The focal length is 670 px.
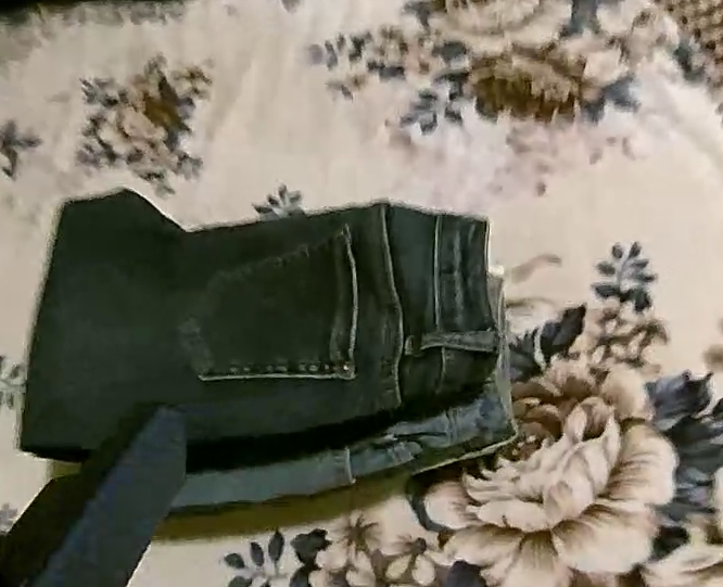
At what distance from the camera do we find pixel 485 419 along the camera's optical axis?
1.313 feet

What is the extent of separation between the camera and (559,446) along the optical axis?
1.505ft

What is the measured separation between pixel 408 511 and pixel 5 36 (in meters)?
0.945

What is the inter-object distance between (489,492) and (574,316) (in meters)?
0.159

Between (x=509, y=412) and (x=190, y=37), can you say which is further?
(x=190, y=37)

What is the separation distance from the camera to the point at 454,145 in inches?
25.48

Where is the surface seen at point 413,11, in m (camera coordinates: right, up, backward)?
(0.059, 0.355, -0.794)

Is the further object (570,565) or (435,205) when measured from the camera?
(435,205)

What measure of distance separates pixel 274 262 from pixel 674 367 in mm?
305

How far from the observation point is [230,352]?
1.296ft

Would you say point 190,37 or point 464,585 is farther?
point 190,37

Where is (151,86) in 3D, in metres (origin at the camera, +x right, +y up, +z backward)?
(-0.268, 0.249, -0.781)

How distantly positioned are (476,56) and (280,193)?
11.01 inches

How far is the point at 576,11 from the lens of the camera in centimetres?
74.6

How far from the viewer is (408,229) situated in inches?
16.61

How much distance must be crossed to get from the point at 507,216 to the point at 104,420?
1.245 ft

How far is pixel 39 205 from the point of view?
2.253 feet

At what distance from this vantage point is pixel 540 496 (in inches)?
17.41

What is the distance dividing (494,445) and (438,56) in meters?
0.474

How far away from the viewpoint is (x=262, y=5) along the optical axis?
85.4 centimetres

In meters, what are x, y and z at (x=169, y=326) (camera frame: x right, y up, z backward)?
(-0.122, -0.022, -0.415)
